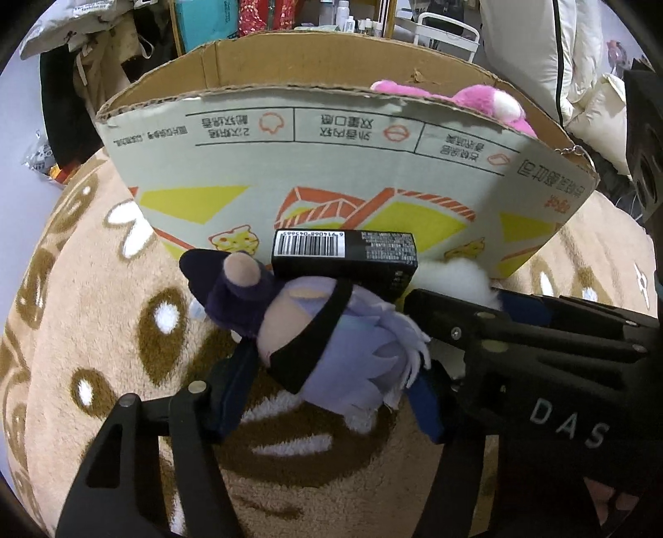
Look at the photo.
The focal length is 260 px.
How far away does the point at column 281, row 348 sit from the point where this was shot (inches)? Return JSON. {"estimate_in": 3.4}
How far is the point at column 457, row 172 from where the picture was taken (inches)? Return JSON. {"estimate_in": 3.3}
Identify the one closer to the camera: the point at column 175, row 304 or the point at column 183, row 140. Return JSON. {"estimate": "point at column 183, row 140"}
Between the point at column 115, row 243 and the point at column 385, row 138, what's closest to the camera? Return JSON. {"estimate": "point at column 385, row 138"}
How far are the point at column 115, row 243 and the point at column 378, row 357 from each other (inches)? Return JSON. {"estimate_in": 8.2}
How far away from the viewer does the point at column 378, row 357 sit (inches)? Return JSON. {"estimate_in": 3.3}
So how far is the point at column 457, row 172 from the point at column 385, row 138 (inches)? Return JSON. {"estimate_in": 1.3}
